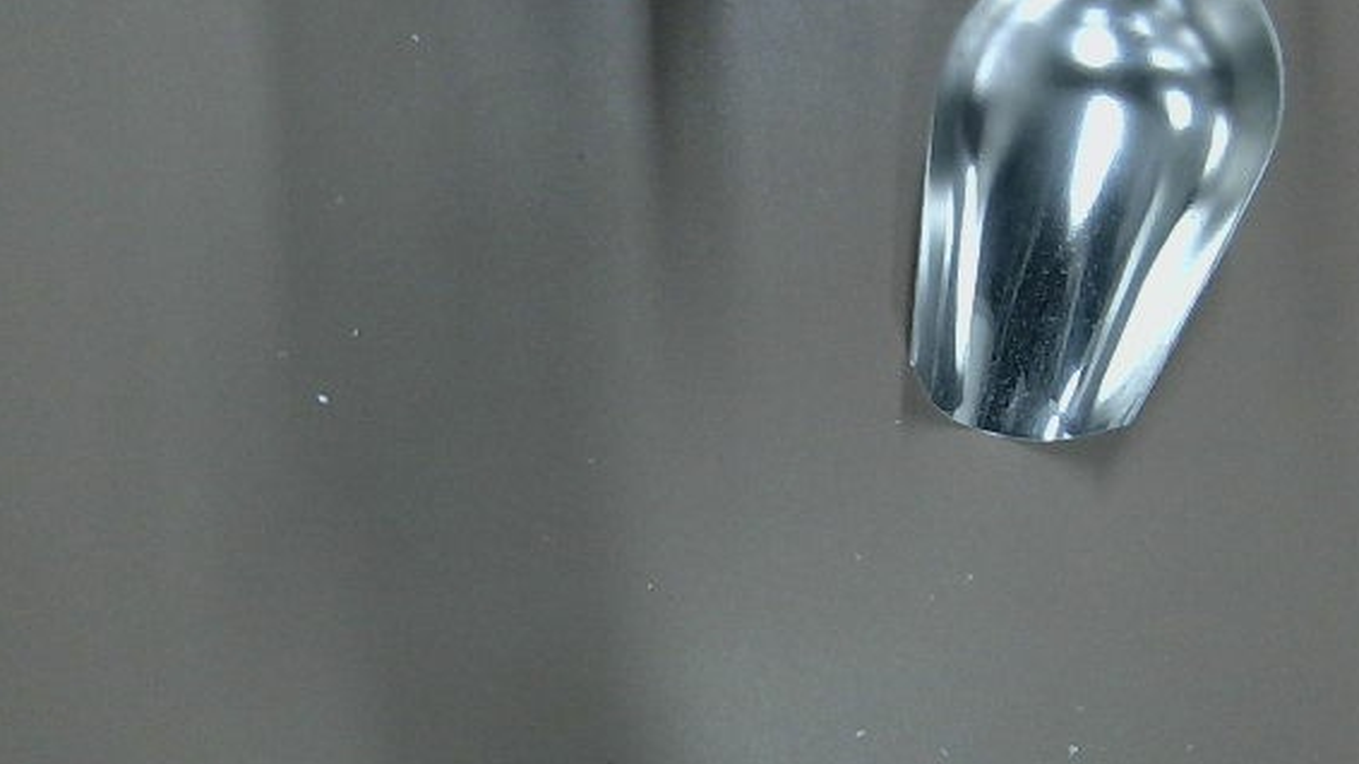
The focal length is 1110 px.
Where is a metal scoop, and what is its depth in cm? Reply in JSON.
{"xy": [1098, 178], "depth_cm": 32.1}
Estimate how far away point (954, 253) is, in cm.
32.9
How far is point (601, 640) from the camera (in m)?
0.349
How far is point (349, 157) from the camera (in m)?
0.351
